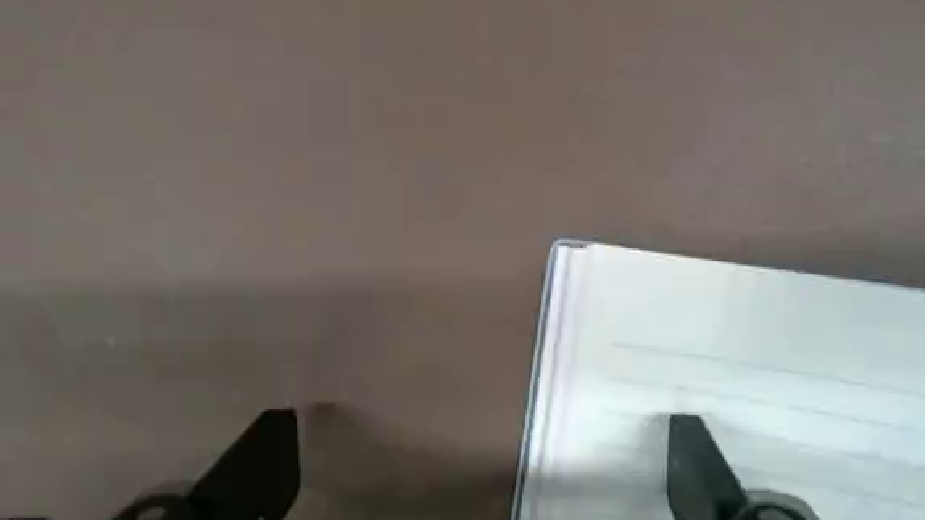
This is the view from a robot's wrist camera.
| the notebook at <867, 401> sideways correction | 8.7 centimeters to the right. |
